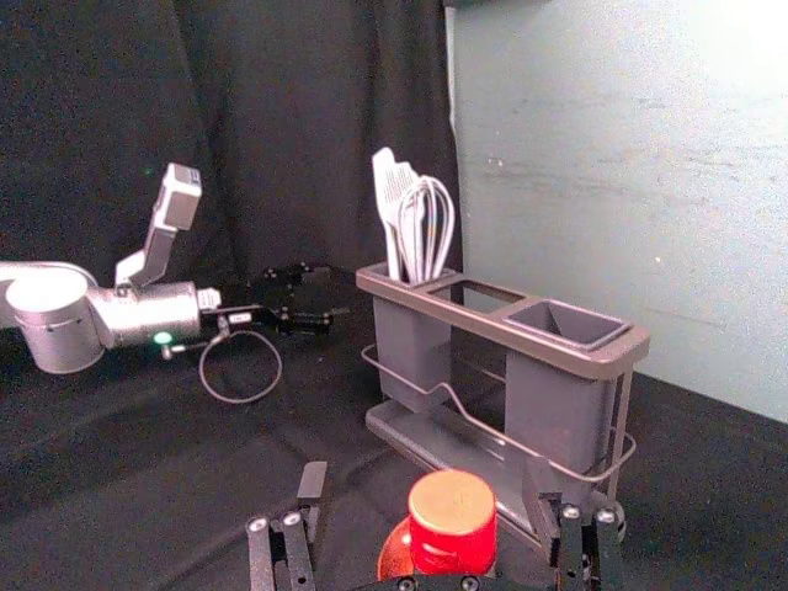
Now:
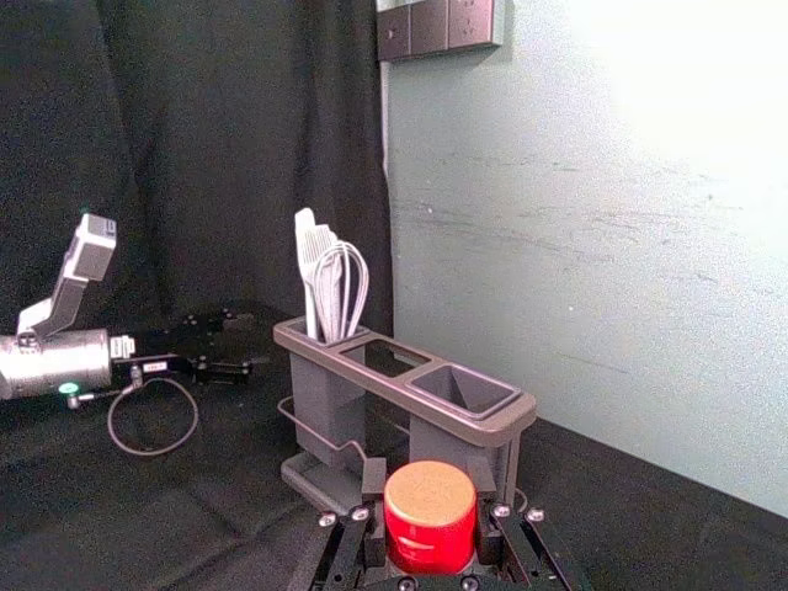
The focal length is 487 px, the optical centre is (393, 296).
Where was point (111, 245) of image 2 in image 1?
[196, 194]
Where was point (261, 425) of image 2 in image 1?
[342, 377]
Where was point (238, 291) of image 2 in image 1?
[308, 253]
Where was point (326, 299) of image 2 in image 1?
[410, 241]
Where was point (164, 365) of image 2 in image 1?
[248, 316]
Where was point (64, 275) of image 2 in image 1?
[155, 225]
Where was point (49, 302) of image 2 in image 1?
[142, 253]
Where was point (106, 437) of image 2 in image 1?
[198, 387]
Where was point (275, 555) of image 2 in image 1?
[366, 498]
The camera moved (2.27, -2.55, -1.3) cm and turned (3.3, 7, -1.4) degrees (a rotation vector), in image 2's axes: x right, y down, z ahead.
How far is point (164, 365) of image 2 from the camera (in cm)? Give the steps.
Match in image 1: (248, 316)
Lens distortion: small
Corrected for the turn = (248, 316) rotated by (-3.3, -7, 1.4) degrees = (179, 341)
Parallax in y = 341 - 365 = -24 px
Pixels from centre = 341 - 296 = 45 px
Depth = (focal length * move down - pixels from centre * move ahead) / parallax = (487 * (-2.55) - 45 * (-1.3)) / (-24) = (-1241.85 - (-58.5)) / (-24) = -1183.35 / (-24) = 49.3 cm
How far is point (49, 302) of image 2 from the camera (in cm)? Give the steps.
Match in image 1: (142, 253)
Lens distortion: small
Corrected for the turn = (142, 253) rotated by (-3.3, -7, 1.4) degrees = (63, 272)
Parallax in y = 272 - 302 = -30 px
Pixels from centre = 272 - 296 = -24 px
Depth = (focal length * move down - pixels from centre * move ahead) / parallax = (487 * (-2.55) - (-24) * (-1.3)) / (-30) = (-1241.85 - 31.2) / (-30) = -1273.05 / (-30) = 42.4 cm
